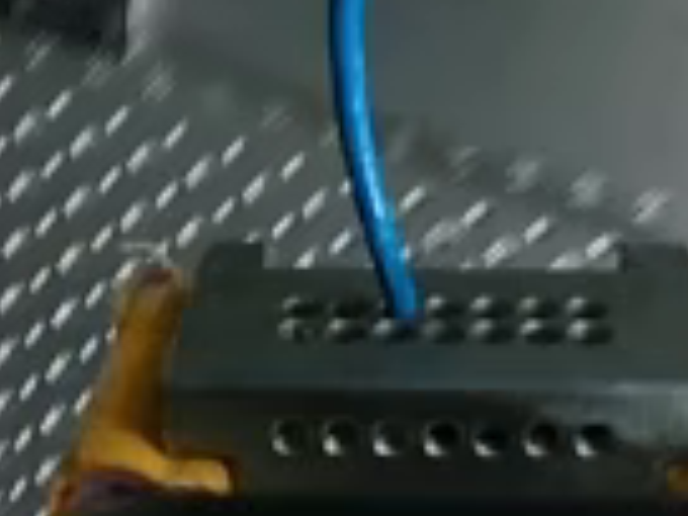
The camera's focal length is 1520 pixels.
Query: I want to know how far pixel 432,240 is from the camera. (in cm) Just the number.
Result: 49.9
Query: Check whether the distance from the camera to pixel 447,78 is below 20 centimeters. True or false?
Result: False.
Query: Camera-to-pixel 58,356 range? (in cm) Just the number.
Result: 55.7
Query: Depth reading at pixel 154,12? (in cm) Just the number.
Result: 50.3
